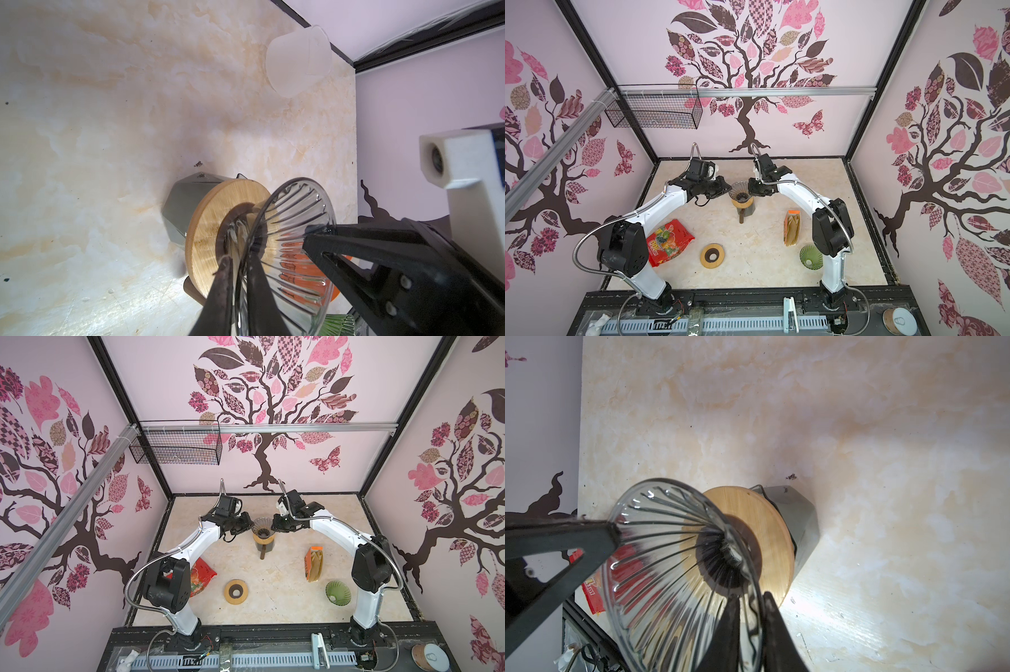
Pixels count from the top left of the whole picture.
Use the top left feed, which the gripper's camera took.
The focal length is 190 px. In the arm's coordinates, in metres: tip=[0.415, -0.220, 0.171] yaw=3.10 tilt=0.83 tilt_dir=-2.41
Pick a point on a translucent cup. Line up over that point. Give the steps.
Translucent cup: at (297, 61)
Spot straight below the gripper: (187, 239)
Offset right in the image ~ 0.193 m
Offset up in the image ~ 0.214 m
Image right, in the arm's axes = (cos(yaw), sin(yaw)) = (cos(3.10), sin(3.10)) = (-0.999, 0.042)
Image up, in the arm's axes = (-sin(yaw), cos(yaw)) = (-0.042, -0.999)
Move = offset right * image right + offset up * image up = 0.193 * (-0.999, 0.042) + 0.214 * (-0.042, -0.999) = (-0.202, -0.206) m
Target = tip + move = (0.415, -0.220) + (-0.202, -0.206) = (0.213, -0.426) m
Length of the move = sqrt((-0.202)**2 + (-0.206)**2) = 0.289 m
Lined up to begin with (within 0.02 m)? 0.289 >= 0.02, so no
